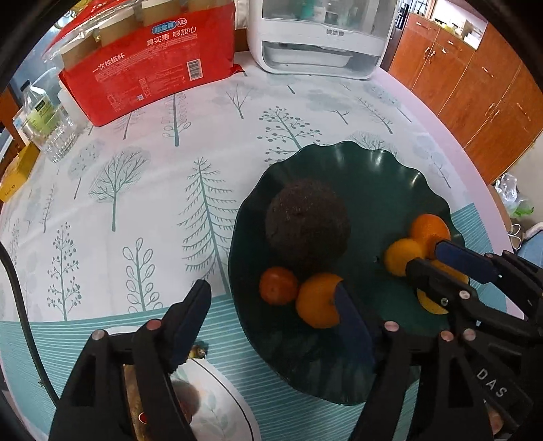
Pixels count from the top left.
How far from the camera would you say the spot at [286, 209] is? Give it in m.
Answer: 0.129 metres.
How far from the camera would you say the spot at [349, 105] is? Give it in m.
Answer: 0.270 metres.
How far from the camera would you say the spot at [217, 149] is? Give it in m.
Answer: 0.220 metres.
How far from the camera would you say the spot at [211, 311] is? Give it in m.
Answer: 0.155 metres.
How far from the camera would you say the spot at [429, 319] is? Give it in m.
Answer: 0.141 metres.
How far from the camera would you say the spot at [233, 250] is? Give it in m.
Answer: 0.148 metres.
